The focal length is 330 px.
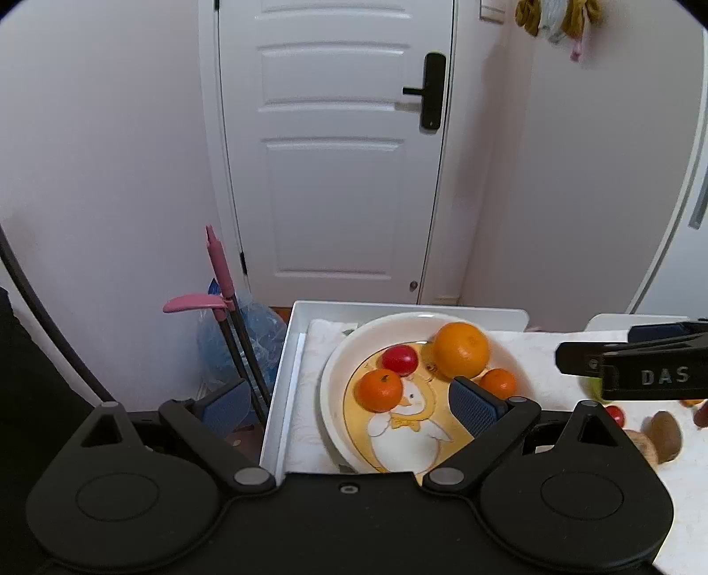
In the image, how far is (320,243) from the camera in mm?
1281

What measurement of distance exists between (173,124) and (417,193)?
84.9 cm

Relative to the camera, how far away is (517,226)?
879mm

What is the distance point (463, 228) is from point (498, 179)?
0.880 ft

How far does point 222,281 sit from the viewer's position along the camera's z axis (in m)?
0.442

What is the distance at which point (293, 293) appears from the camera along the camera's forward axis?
56.93 inches

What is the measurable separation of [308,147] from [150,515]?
1.150 m

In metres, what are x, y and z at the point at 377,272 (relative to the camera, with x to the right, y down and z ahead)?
(0.118, -0.145, 1.368)

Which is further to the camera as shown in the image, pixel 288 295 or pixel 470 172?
pixel 288 295

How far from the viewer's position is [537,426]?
0.270 feet

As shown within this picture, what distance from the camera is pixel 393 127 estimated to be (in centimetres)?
97.5

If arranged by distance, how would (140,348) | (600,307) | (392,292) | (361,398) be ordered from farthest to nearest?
(392,292) → (140,348) → (600,307) → (361,398)

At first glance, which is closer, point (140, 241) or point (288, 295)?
point (140, 241)

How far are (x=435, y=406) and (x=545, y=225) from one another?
682 millimetres

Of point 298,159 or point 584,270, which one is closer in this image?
point 584,270

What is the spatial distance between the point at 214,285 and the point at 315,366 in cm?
99.0

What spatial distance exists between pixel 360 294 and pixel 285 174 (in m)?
0.610

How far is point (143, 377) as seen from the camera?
28.03 inches

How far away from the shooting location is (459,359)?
28.7 cm

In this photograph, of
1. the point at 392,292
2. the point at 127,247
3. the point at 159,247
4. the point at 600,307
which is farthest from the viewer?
the point at 392,292

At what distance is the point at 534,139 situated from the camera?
28.28 inches

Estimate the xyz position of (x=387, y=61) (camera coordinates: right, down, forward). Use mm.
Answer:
(121, -774, 825)

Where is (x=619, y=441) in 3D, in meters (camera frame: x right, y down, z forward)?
(0.072, 0.036, 0.061)
